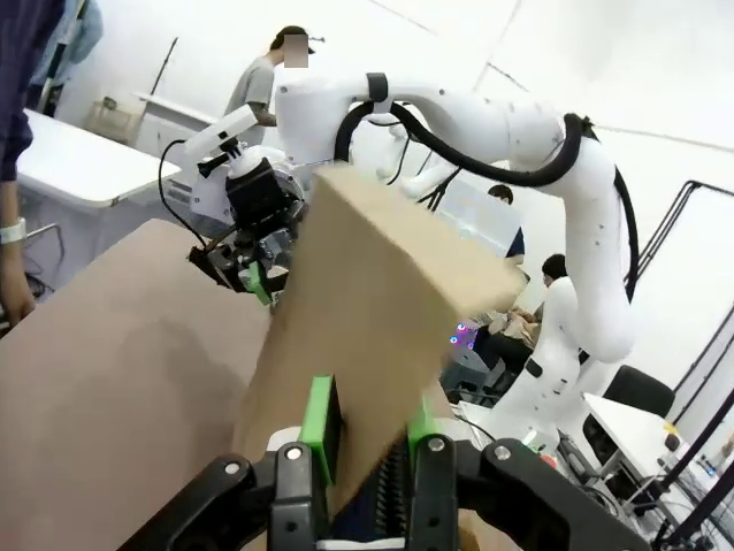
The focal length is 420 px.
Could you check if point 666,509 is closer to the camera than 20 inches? No
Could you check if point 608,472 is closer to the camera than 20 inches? No
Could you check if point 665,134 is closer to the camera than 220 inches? Yes
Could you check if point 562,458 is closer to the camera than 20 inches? No
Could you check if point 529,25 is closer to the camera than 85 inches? No
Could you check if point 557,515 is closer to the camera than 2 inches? No
